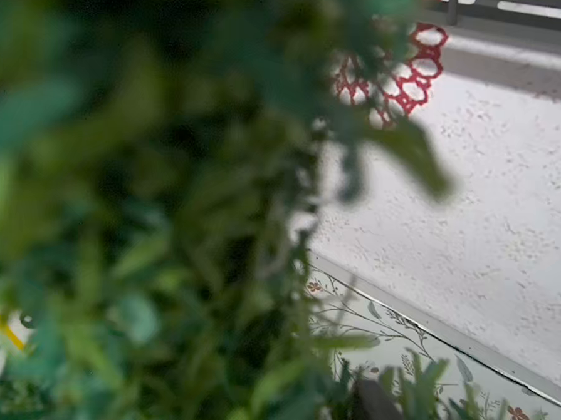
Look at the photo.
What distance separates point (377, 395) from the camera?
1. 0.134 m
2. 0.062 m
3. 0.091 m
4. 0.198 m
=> 3
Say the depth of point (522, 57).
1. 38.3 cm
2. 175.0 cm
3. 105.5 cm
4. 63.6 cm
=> 1
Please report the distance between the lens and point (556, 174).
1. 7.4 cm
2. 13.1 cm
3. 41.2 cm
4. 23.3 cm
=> 3
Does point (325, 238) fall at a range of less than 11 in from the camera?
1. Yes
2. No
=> 2
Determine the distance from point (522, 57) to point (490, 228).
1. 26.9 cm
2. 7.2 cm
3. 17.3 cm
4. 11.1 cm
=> 3
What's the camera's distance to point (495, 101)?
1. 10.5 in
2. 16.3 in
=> 2
